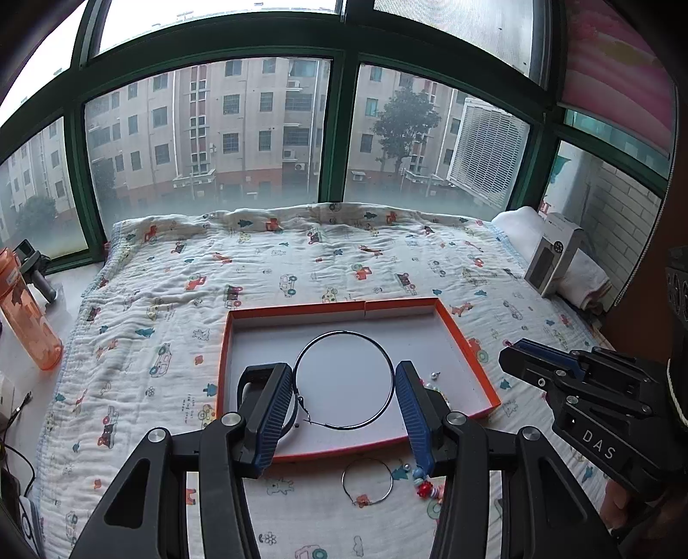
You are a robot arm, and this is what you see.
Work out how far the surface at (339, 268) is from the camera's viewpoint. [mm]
467 millimeters.
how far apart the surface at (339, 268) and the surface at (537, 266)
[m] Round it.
0.45 meters.
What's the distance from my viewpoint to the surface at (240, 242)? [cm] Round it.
49 centimeters.
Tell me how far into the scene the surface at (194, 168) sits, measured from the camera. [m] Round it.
0.46 meters.
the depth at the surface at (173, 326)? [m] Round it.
0.33 meters.
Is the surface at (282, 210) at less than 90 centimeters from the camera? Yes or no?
Yes.
